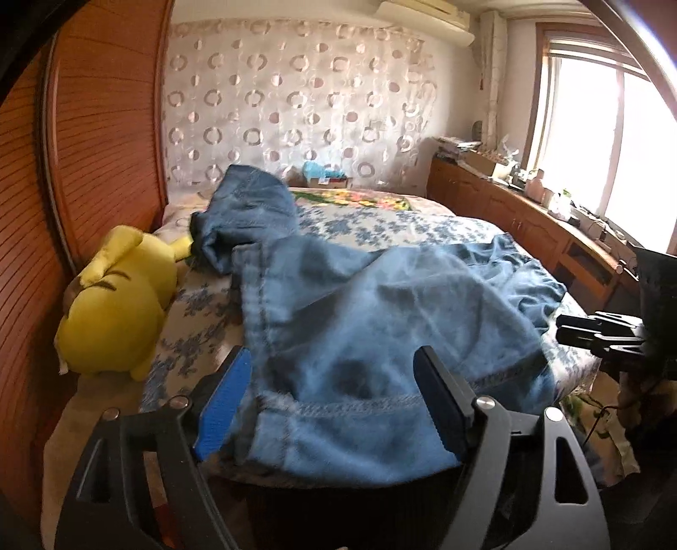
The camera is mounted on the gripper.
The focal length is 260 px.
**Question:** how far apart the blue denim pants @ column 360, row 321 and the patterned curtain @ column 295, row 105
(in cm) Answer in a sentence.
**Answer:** As the crow flies, the blue denim pants @ column 360, row 321 to the patterned curtain @ column 295, row 105 is 196.4 cm.

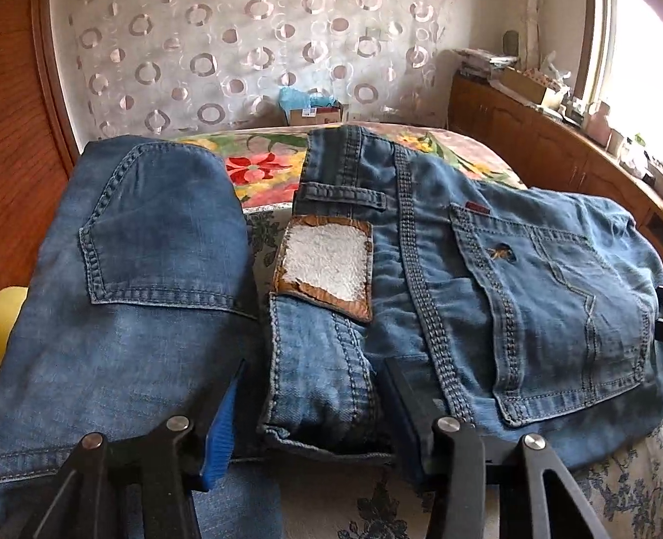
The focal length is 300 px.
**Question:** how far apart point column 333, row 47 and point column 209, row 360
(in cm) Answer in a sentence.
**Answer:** As the crow flies, point column 333, row 47 to point column 209, row 360 is 183.1 cm.

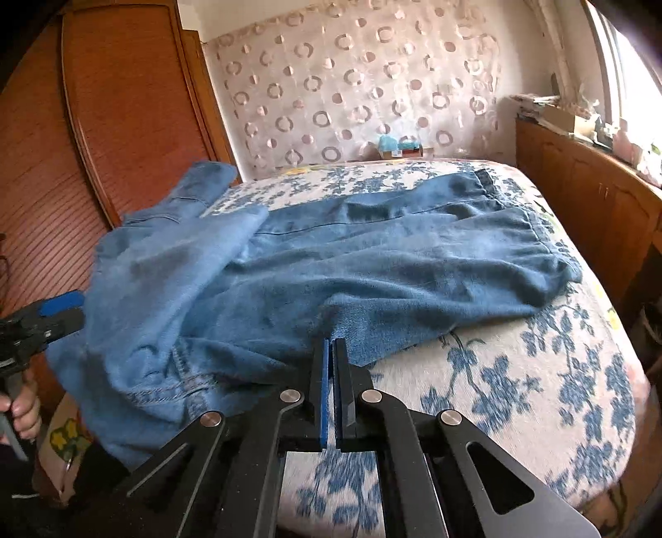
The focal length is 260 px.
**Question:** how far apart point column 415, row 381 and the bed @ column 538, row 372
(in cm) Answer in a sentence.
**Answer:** As the crow flies, point column 415, row 381 to the bed @ column 538, row 372 is 8.4 cm.

